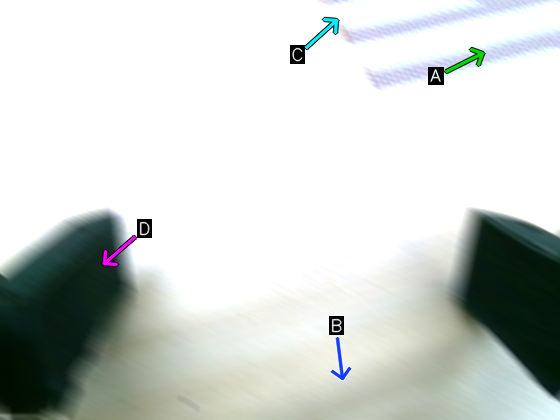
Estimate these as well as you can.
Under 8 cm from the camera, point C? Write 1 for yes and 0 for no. 0
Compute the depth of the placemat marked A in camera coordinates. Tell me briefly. Around 14.1 cm.
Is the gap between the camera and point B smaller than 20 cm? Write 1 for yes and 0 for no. 1
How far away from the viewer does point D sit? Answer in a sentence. Point D sits about 7.7 cm away.
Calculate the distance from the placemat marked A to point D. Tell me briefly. ~14.4 cm
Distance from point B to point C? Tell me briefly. About 12.8 cm.
